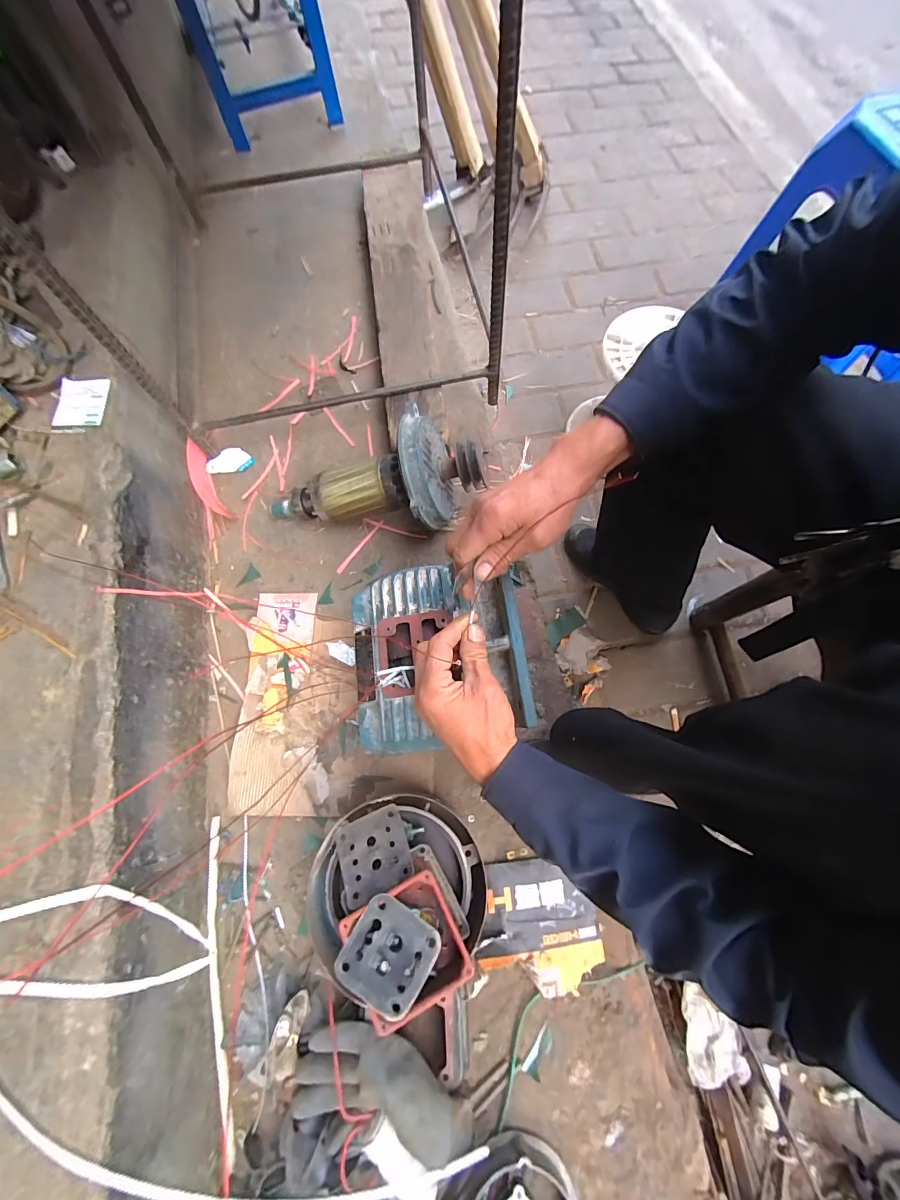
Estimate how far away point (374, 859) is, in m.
0.452
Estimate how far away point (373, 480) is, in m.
0.533
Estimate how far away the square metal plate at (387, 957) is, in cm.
40.6
